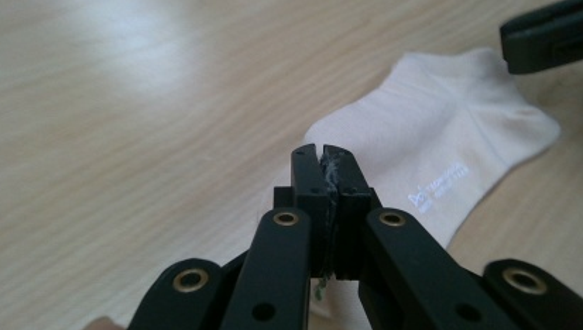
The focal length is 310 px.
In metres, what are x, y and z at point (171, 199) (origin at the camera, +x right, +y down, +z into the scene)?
(-0.058, 0.017, 0.147)

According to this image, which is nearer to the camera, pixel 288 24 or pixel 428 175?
pixel 428 175

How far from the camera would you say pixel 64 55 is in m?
0.20

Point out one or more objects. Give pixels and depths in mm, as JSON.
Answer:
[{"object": "sock", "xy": [442, 138], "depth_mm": 174}]

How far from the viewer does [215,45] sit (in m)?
0.21

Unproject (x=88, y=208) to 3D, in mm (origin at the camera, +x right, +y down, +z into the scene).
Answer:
(-95, 20, 142)

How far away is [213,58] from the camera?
0.20m

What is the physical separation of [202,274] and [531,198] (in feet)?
0.58

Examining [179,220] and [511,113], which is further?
[511,113]

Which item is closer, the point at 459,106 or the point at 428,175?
the point at 428,175

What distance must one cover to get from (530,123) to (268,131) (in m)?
0.15

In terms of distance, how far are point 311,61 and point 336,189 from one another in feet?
0.47

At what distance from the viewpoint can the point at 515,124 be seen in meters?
0.18

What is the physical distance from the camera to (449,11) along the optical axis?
0.25 meters

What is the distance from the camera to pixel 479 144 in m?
0.17

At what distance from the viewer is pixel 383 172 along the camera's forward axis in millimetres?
161

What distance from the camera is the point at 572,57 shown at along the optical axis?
0.531 ft

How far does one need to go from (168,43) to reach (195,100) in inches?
2.31
